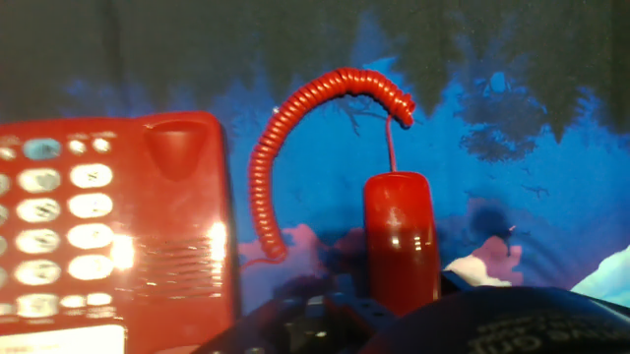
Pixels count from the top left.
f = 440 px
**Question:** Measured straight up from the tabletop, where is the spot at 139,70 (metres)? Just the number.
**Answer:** 0.000

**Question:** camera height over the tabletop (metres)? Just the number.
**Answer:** 0.317

